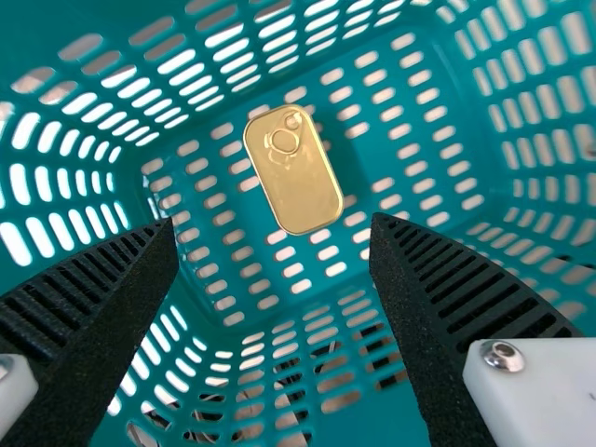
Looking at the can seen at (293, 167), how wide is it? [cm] My estimate is 5.7 cm.
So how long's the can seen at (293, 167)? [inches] 4.0 in end to end.
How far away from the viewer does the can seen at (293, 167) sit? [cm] About 28.9 cm from the camera.
